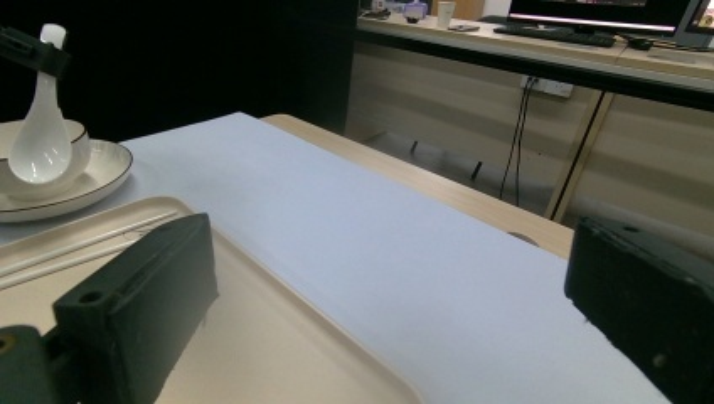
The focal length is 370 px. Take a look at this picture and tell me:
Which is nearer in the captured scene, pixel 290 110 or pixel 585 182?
pixel 290 110

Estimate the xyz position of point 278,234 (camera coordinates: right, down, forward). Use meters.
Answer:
(-0.083, 0.036, 0.391)

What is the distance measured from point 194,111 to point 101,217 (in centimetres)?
65.1

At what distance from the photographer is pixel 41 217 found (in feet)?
1.216

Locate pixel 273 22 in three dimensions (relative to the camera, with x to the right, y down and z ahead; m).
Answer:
(-0.239, -0.517, 1.052)

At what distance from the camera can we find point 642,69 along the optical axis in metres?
1.000

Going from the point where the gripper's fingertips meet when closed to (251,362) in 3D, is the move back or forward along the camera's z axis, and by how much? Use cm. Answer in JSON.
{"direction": "forward", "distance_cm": 14.5}

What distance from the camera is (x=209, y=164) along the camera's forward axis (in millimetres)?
521

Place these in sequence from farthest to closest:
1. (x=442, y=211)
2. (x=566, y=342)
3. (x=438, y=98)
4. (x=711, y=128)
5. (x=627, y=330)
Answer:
(x=438, y=98)
(x=711, y=128)
(x=442, y=211)
(x=566, y=342)
(x=627, y=330)

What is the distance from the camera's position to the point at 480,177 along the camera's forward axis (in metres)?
1.717

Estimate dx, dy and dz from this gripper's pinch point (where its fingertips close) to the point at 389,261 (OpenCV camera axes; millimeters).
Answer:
(24, 53, 251)

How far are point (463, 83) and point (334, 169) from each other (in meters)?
1.200

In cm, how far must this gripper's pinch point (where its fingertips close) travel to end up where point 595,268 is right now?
5.5

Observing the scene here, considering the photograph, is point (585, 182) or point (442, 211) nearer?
point (442, 211)

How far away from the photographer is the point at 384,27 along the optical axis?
1452 mm

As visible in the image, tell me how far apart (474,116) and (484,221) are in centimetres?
120.5

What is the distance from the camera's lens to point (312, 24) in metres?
1.174

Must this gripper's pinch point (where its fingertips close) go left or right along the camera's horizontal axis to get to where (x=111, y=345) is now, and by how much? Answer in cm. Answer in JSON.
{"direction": "left", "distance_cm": 4.6}

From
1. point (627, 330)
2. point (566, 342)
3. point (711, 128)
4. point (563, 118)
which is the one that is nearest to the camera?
point (627, 330)

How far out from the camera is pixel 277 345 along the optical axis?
26.9 centimetres

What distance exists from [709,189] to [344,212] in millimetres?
1354

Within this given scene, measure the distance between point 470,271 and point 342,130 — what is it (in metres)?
1.232

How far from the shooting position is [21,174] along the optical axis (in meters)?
0.308

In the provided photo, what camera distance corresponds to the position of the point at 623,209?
1.345m

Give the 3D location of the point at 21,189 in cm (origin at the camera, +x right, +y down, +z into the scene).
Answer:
(-35.3, -1.3, 38.2)

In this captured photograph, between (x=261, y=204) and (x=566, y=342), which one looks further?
(x=261, y=204)

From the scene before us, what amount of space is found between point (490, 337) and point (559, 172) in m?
1.352
